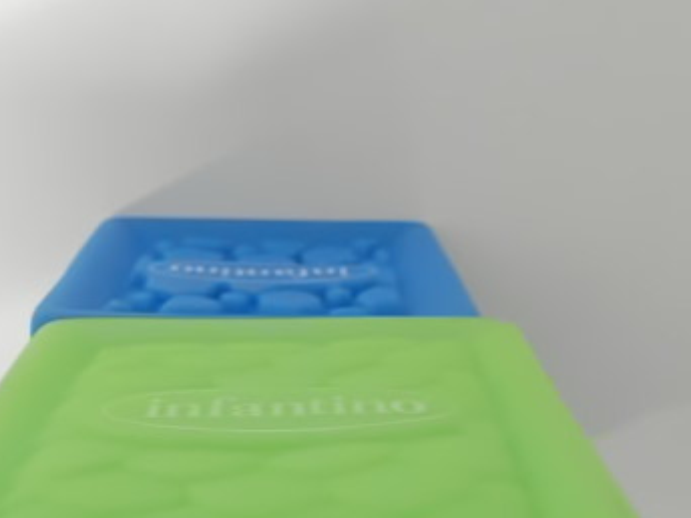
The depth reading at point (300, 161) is 16 cm.
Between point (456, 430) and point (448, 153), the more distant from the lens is point (448, 153).
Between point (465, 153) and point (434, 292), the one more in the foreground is point (434, 292).
